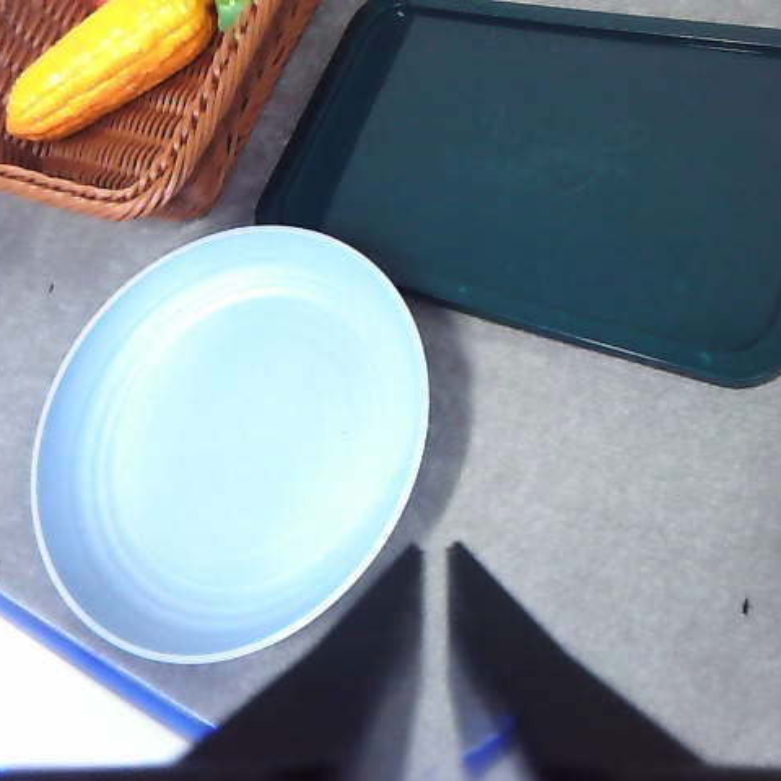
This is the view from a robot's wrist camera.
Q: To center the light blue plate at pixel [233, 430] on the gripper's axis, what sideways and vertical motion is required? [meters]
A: Left 0.096 m and down 0.074 m
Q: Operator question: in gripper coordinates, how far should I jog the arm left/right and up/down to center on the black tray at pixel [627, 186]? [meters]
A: Right 0.085 m and up 0.038 m
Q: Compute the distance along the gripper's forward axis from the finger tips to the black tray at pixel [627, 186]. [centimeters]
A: 22.9 cm
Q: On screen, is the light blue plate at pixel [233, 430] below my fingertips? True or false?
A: False
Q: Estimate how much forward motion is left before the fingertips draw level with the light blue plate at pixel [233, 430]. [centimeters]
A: 21.7 cm
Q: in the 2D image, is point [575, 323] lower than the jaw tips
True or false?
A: False
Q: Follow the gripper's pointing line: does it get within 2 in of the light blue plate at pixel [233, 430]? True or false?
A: False
